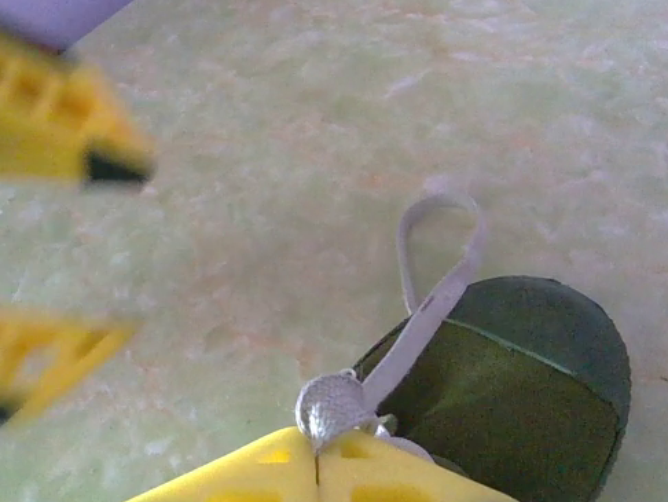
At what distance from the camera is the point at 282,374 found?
0.919 ft

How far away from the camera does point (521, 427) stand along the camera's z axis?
7.70 inches

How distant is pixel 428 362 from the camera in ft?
0.741

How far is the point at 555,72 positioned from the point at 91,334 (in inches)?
12.72

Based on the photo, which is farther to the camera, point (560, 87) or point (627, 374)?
point (560, 87)

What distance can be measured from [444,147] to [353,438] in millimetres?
276

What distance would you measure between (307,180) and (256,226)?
0.045 metres

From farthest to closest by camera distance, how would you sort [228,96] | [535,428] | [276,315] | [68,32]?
[68,32] → [228,96] → [276,315] → [535,428]

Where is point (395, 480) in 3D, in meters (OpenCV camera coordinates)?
(0.008, 0.031, 0.073)

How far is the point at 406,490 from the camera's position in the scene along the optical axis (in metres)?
0.073

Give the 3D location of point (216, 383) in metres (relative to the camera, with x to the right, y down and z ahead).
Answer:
(-0.064, 0.072, 0.289)

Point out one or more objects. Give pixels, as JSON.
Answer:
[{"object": "white lace", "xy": [433, 304]}]

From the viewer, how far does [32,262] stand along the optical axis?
0.391 metres

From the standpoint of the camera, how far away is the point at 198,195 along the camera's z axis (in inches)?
14.88

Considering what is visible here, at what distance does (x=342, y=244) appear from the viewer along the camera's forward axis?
31.7cm

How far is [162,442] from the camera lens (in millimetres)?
278

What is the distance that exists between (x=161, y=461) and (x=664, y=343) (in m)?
0.244

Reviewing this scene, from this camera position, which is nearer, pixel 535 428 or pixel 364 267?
pixel 535 428
